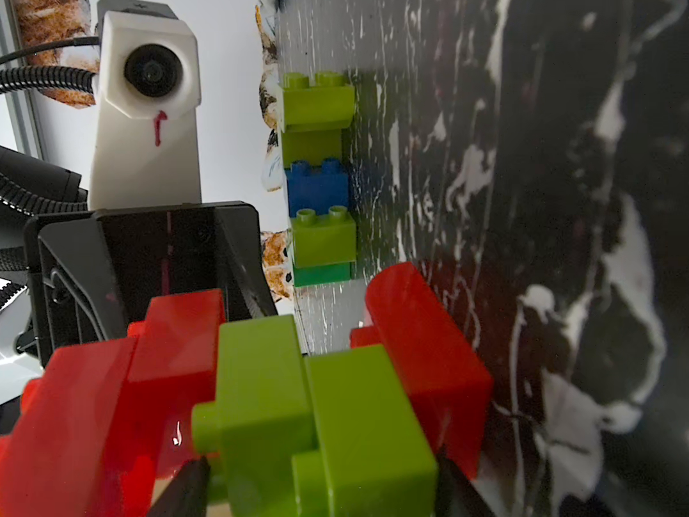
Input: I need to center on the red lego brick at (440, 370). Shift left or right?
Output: right
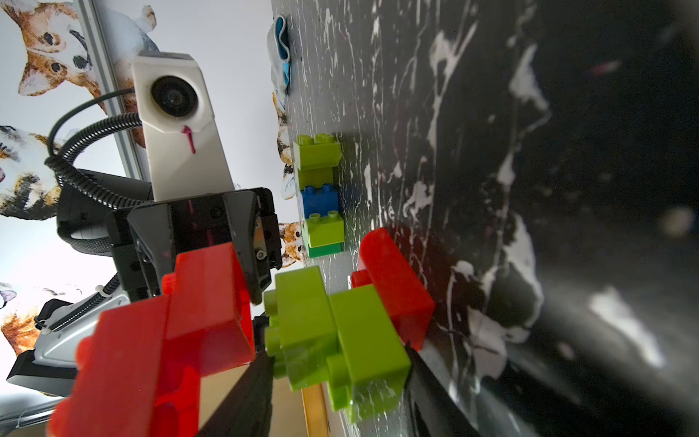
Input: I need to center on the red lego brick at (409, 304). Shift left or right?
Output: right
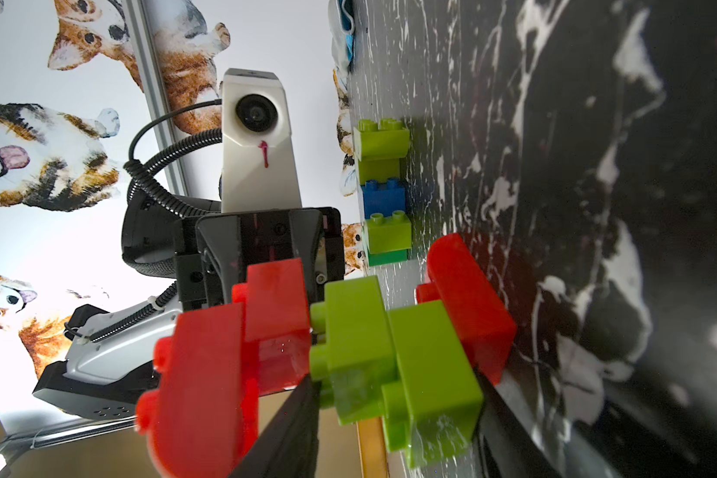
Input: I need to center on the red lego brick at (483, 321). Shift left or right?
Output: right
